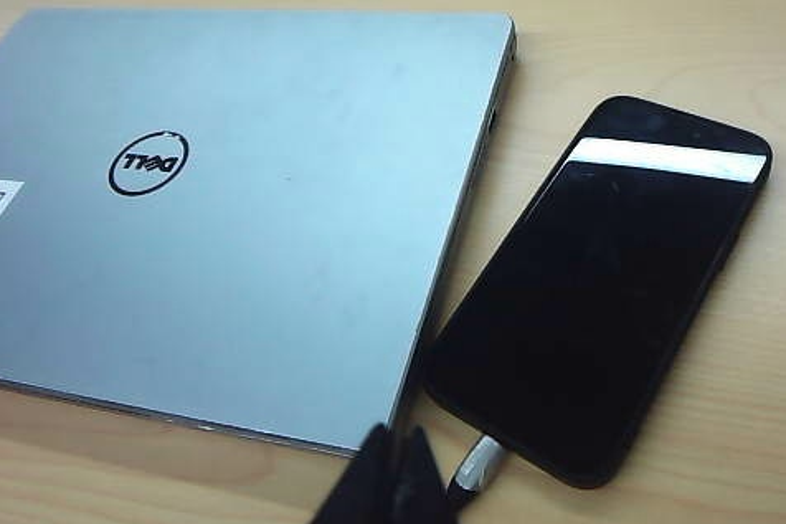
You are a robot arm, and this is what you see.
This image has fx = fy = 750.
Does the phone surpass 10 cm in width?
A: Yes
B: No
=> B
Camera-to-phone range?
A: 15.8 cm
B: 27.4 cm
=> B
